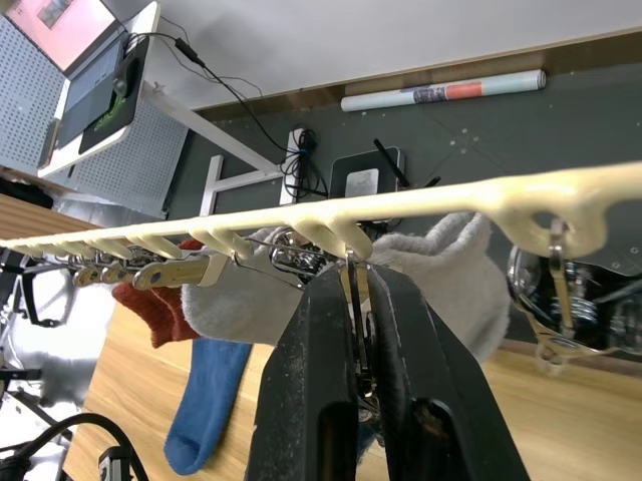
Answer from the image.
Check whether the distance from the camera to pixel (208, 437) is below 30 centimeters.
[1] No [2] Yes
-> [1]
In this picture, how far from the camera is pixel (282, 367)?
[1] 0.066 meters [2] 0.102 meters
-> [1]
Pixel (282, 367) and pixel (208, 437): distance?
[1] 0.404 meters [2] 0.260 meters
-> [1]
